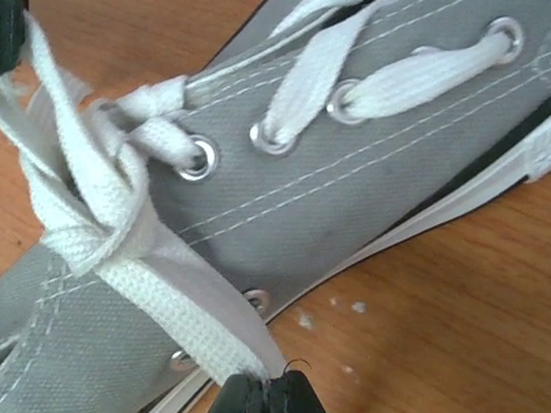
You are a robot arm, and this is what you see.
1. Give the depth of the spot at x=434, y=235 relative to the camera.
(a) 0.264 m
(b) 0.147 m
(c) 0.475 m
(b)
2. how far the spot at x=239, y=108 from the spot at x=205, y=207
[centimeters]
2.0 cm
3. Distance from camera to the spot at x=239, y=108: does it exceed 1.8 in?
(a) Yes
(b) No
(a)
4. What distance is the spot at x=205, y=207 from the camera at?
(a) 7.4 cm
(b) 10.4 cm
(b)
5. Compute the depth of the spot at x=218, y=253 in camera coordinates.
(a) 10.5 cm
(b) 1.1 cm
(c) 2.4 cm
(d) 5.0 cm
(a)
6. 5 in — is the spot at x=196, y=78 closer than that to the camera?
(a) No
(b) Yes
(b)
